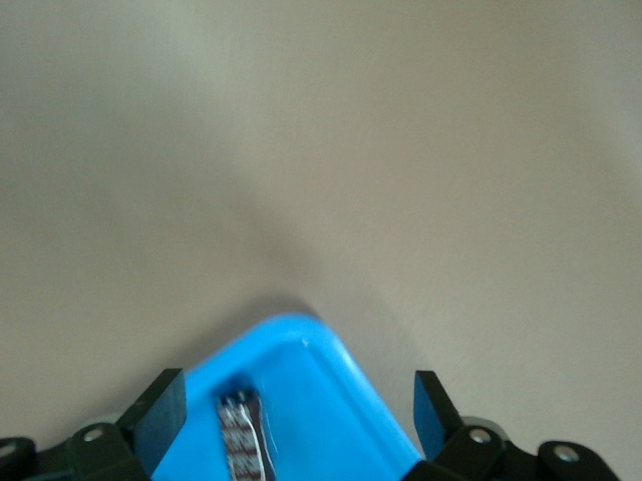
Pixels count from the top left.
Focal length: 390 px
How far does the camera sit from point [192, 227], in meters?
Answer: 0.261 meters
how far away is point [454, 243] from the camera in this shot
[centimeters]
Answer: 27.8 centimeters
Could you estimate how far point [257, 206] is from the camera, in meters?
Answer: 0.264 meters
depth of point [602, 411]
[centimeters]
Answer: 29.3 centimeters
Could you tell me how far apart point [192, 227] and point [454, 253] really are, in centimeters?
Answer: 18.4 centimeters
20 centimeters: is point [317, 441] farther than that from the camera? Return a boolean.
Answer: true
